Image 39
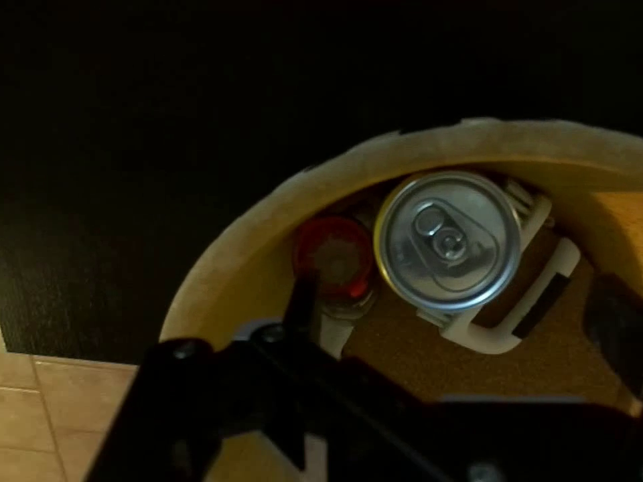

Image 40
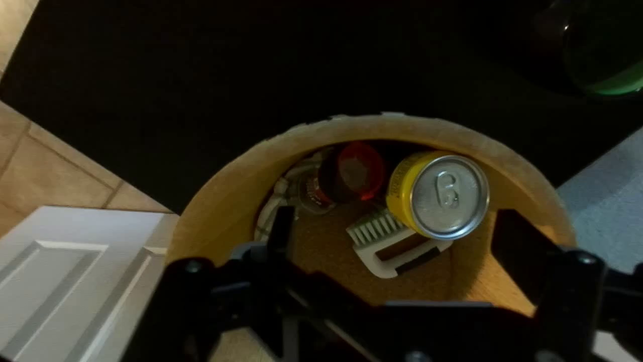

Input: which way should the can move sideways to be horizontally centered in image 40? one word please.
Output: Left.
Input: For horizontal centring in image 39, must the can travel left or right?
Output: Left.
